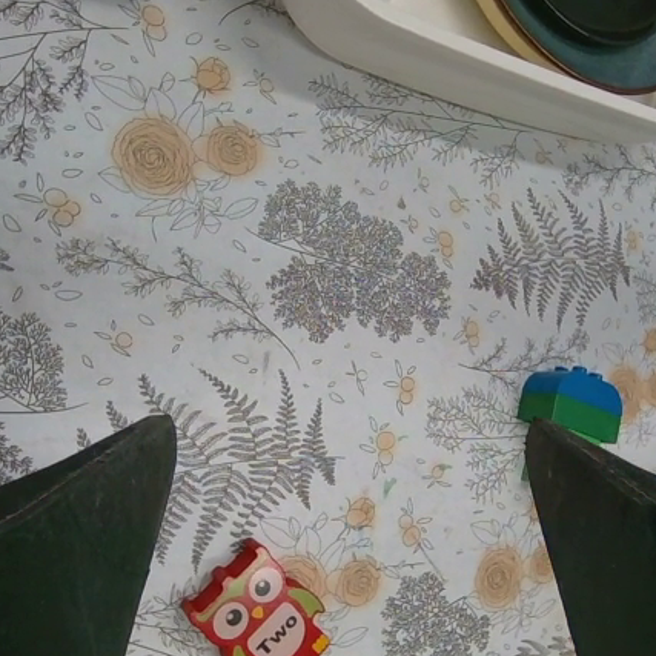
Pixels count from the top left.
Is the blue plate at (647,65) less than 80 centimetres from where the fingers end?
Answer: yes
how far ahead along the gripper direction is the black plate at (592,14)
Use cm. No need to be exact.
Answer: 35 centimetres ahead.
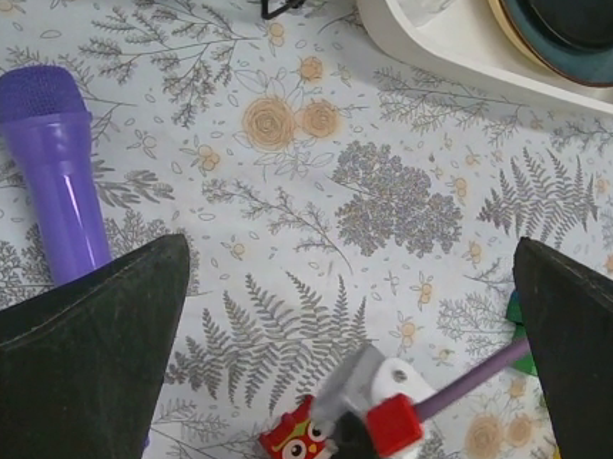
Is the owl less than 22 centimetres from where the fingers end?
Answer: no
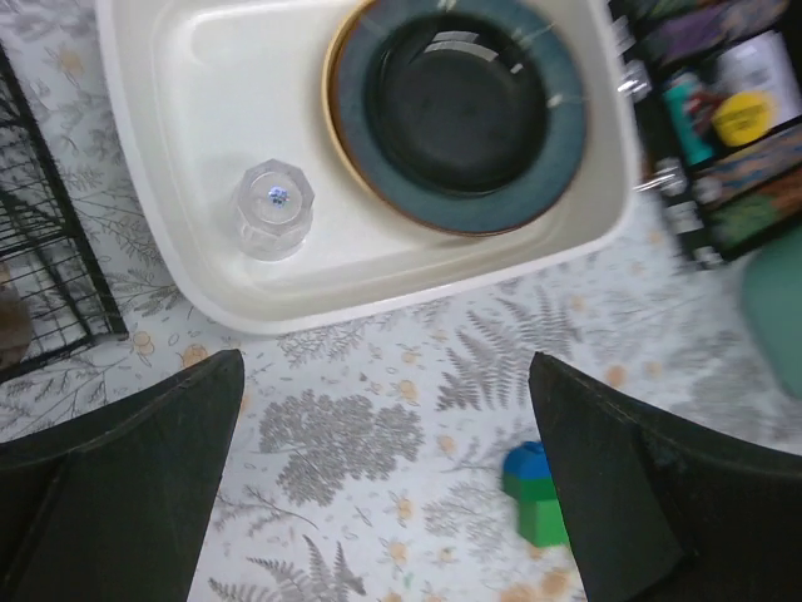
Is the blue plate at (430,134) less than 10 centimetres from where the fingers end?
Answer: no
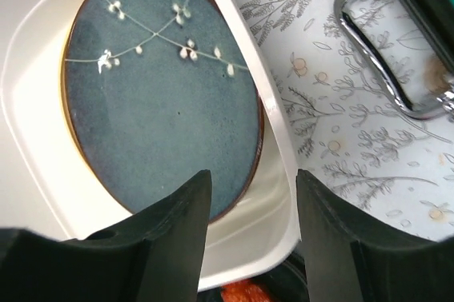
Is the dark plate at (285,281) less than 8 centimetres from where the fingers end?
Answer: no
